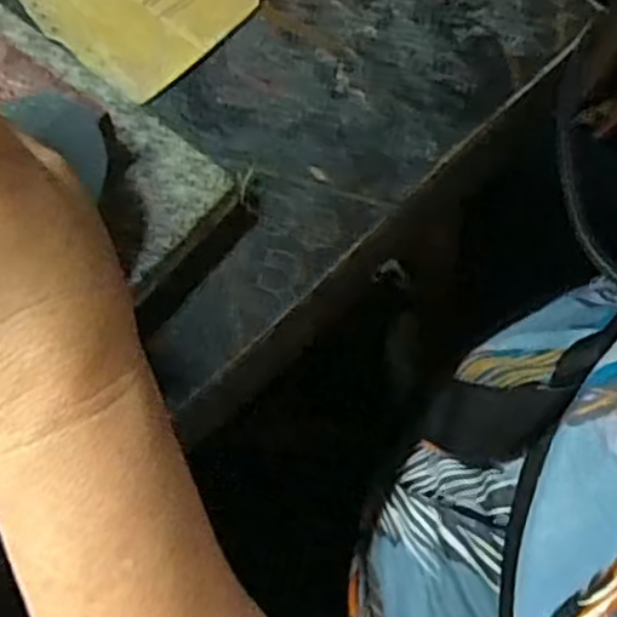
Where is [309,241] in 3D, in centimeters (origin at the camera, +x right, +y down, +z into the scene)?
(0.0, -2.7, 31.4)

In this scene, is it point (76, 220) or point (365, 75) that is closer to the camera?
point (76, 220)

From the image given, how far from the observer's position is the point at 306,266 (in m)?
0.310

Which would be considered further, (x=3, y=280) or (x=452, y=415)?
(x=452, y=415)

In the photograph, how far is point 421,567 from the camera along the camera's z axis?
1.152 ft

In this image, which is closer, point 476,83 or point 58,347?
point 58,347

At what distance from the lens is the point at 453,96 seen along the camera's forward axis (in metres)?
0.339

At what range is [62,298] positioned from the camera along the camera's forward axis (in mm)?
195

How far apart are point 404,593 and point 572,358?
0.130 m

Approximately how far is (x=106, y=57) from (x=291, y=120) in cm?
8.8

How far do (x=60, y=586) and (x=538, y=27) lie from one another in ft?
0.995

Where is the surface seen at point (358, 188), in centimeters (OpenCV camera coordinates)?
(2.1, -5.0, 32.2)

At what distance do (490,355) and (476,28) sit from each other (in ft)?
0.503

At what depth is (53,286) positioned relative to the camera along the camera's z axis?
7.62 inches

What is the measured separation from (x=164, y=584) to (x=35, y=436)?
49 millimetres

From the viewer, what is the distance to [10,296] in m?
0.189

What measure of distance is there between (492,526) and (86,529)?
19.3 centimetres

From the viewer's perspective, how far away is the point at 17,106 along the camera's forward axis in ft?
0.910

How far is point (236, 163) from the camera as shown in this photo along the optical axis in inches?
12.73

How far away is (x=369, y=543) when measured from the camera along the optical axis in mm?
399

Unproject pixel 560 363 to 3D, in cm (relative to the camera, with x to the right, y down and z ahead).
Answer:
(11.3, 2.4, 35.3)
